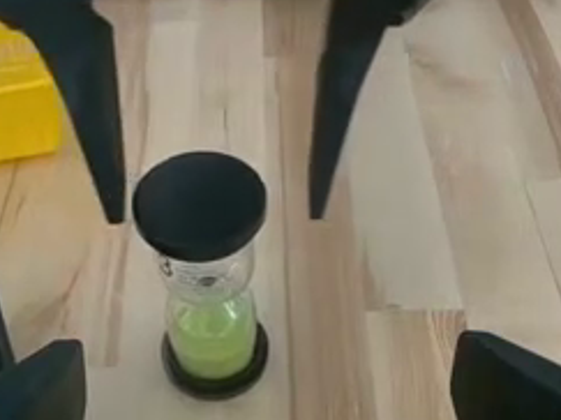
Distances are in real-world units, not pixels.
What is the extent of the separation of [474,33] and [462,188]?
5.38 inches

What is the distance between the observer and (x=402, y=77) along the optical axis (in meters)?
0.456

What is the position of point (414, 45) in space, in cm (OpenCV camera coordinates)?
(8.1, -10.2, 47.8)

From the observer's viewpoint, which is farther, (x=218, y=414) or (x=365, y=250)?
(x=365, y=250)

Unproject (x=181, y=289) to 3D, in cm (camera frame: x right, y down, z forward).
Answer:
(-3.6, 2.8, 26.4)

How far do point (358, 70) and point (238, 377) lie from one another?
0.467ft

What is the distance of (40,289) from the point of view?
0.353m

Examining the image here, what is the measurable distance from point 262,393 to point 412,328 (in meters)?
0.073

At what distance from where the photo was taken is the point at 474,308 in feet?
1.127

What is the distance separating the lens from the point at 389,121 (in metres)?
0.429

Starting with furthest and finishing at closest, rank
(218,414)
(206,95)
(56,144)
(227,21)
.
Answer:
(227,21) > (206,95) > (56,144) > (218,414)

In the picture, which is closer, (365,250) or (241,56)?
(365,250)

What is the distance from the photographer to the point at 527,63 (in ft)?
1.515

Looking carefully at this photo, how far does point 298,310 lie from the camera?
0.343 meters

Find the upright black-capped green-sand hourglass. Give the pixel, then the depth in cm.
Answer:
(213,275), 25.5 cm

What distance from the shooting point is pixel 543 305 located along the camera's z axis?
34.3 cm

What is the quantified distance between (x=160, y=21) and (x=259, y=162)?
153 mm

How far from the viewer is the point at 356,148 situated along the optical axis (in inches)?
16.33
